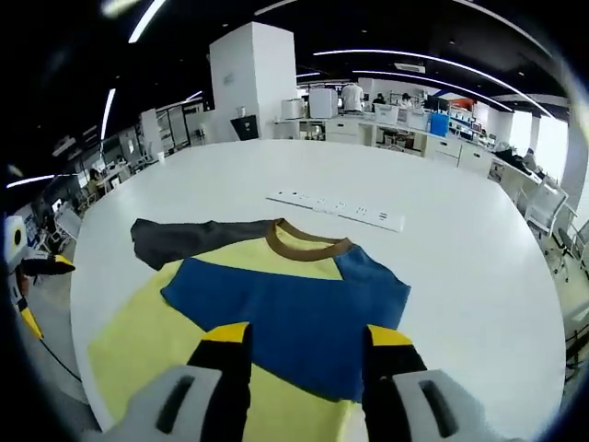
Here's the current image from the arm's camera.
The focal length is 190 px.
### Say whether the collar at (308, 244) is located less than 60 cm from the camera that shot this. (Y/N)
Y

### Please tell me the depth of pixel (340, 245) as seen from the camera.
27.6 cm

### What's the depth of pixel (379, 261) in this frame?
25.6 cm

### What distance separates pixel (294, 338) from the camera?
17.5 cm

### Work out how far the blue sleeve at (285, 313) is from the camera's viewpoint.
19.9 cm

